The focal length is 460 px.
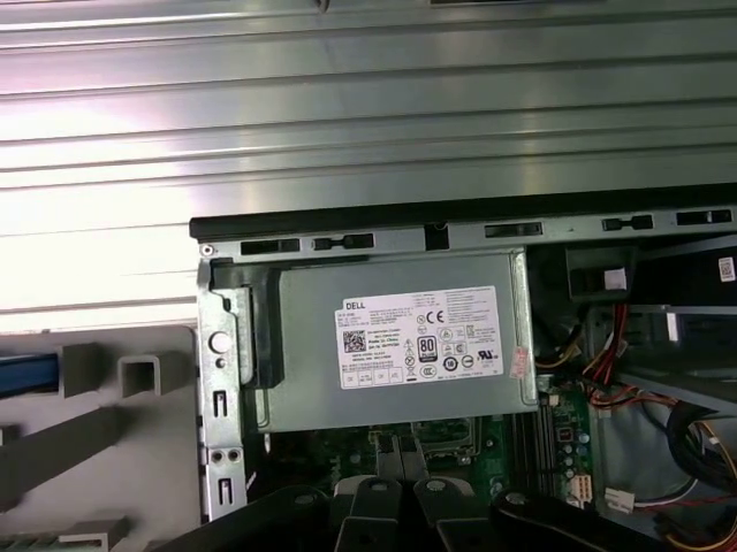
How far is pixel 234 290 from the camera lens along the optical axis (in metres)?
0.202

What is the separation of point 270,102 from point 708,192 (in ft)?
1.039

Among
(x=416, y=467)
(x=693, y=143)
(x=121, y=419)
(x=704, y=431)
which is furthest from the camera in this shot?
(x=693, y=143)

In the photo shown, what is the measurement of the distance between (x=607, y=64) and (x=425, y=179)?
0.190m

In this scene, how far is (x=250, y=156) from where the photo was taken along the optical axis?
380 mm

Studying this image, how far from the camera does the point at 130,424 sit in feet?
1.187

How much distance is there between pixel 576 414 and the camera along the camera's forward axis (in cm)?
35.6

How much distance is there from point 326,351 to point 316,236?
5.4cm

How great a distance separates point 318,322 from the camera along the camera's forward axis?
0.705ft

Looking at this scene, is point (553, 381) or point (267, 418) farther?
point (553, 381)

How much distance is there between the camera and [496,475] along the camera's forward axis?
351mm

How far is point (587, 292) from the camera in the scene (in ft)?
0.725

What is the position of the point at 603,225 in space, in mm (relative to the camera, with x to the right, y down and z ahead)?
(110, -26, 211)

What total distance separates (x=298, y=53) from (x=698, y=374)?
1.297 feet

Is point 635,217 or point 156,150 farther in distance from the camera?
point 156,150

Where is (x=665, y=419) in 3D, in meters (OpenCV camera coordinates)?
(0.242, 0.112, 0.368)

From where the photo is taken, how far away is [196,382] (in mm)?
370
